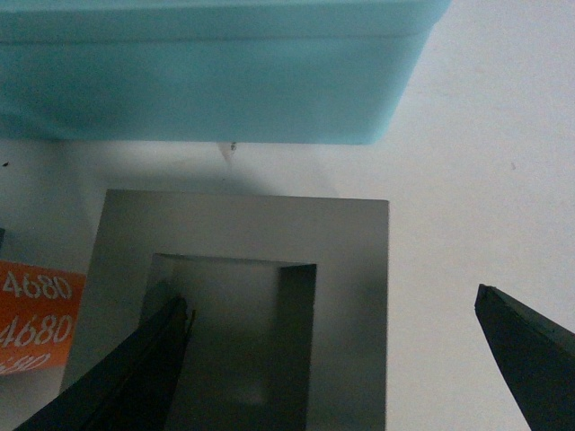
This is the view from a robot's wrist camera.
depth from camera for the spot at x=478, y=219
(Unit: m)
Around 0.185 m.

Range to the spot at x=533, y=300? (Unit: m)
Maybe 0.172 m.

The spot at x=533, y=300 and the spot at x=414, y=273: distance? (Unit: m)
approx 0.057 m

